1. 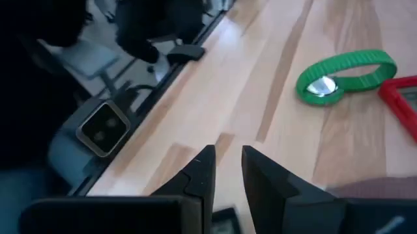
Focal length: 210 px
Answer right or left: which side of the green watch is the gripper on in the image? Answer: left
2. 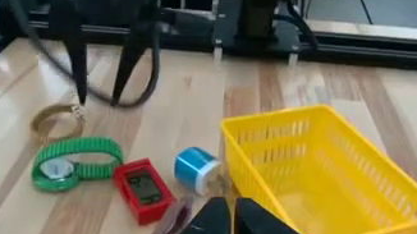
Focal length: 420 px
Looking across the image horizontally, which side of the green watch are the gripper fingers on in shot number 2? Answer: right
